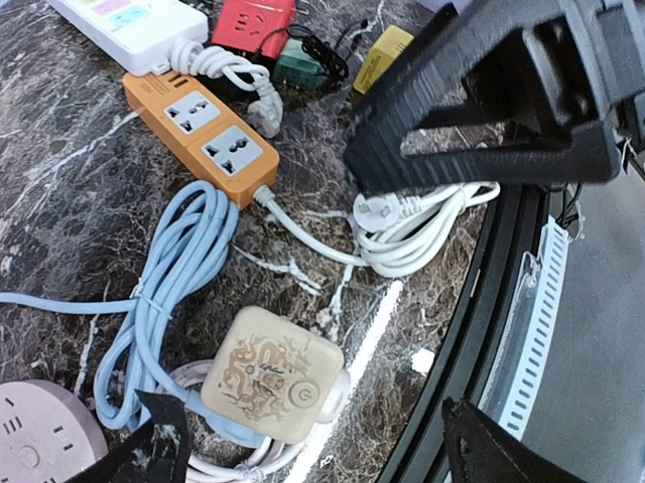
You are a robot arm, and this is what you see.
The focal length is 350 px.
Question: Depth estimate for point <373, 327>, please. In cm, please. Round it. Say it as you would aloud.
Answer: twenty-five centimetres

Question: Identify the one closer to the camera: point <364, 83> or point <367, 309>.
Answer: point <367, 309>

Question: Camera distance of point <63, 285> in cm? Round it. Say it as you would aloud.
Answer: twenty-one centimetres

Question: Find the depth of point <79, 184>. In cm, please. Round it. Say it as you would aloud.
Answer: twenty-three centimetres

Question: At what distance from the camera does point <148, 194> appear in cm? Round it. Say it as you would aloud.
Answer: twenty-four centimetres

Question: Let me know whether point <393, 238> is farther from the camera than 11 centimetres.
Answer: yes

